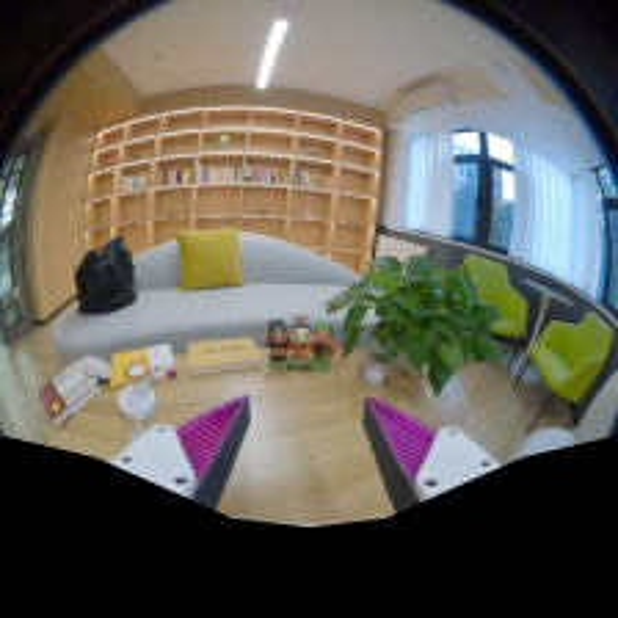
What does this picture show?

It shows a two-fingered gripper over a wooden table holding books, colourful figurines and a leafy plant, with a sofa, shelves and green chairs beyond.

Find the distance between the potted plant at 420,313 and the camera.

49.5 cm

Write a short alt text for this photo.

A fisheye view of a bright lounge with a curved sofa, a lit bookshelf and a wooden table in front of a gripper.

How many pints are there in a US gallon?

Eight pints

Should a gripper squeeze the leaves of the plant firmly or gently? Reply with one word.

Gently

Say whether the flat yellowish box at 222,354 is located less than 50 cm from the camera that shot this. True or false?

false

